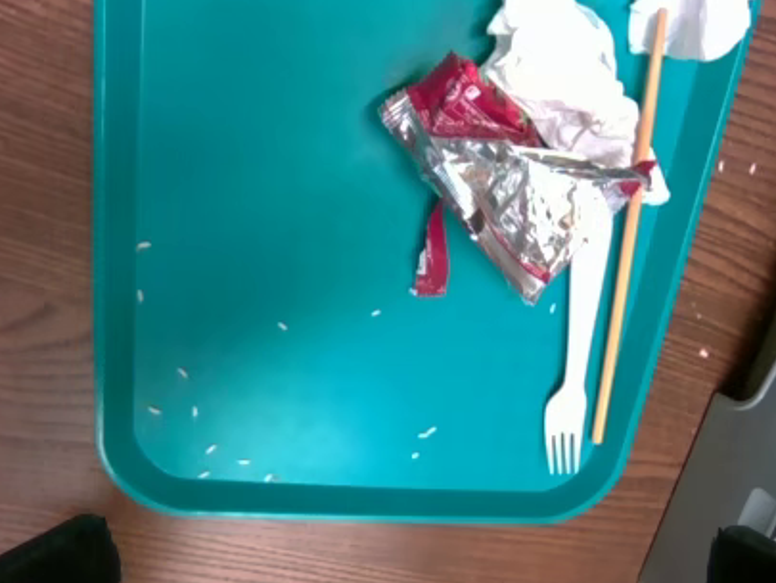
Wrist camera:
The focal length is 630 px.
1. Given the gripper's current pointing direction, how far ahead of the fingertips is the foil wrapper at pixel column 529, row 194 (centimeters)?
21.7 cm
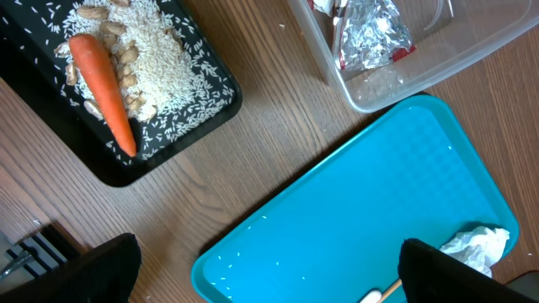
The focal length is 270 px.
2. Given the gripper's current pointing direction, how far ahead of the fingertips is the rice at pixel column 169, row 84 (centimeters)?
23.6 cm
